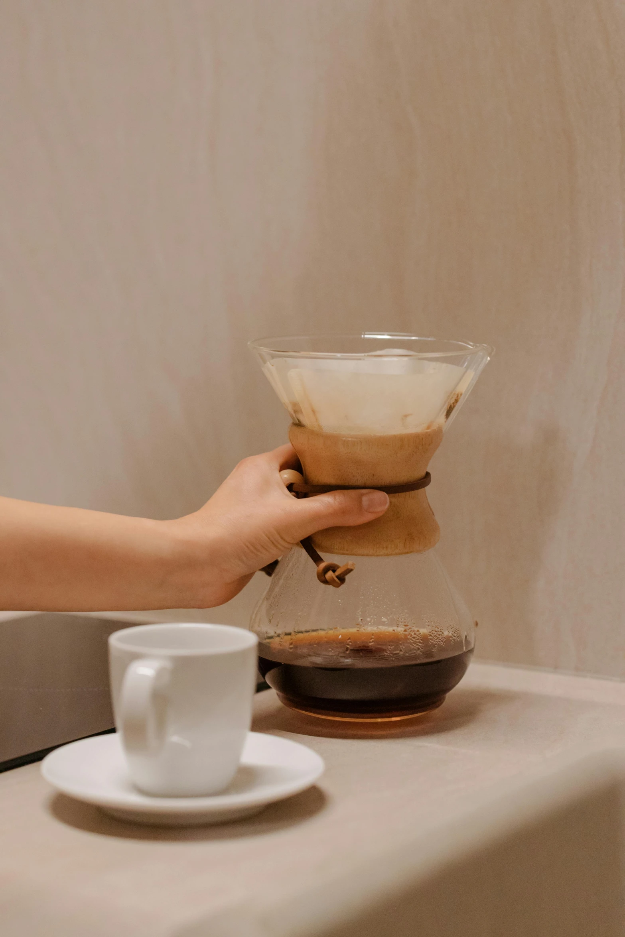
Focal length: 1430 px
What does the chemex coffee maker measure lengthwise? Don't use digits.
two hundred thirty millimetres
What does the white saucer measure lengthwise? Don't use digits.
one hundred thirty-eight millimetres
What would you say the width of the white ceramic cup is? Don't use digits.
eighty-four millimetres
